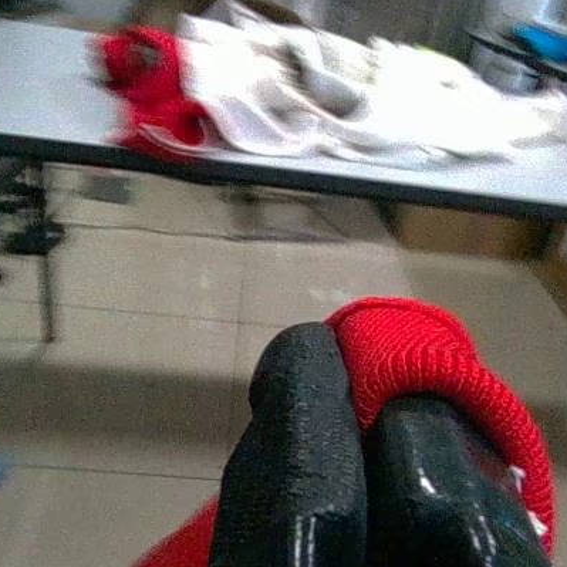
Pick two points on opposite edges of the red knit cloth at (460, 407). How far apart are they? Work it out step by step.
Physical size: about 3.7 cm
Opposite edges: (328, 320), (550, 467)
Apparent size = sqrt((550 - 328)^2 + (467 - 320)^2) = 266 px
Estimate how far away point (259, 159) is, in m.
0.543
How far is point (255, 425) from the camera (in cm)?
6.6
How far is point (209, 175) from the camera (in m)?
0.548
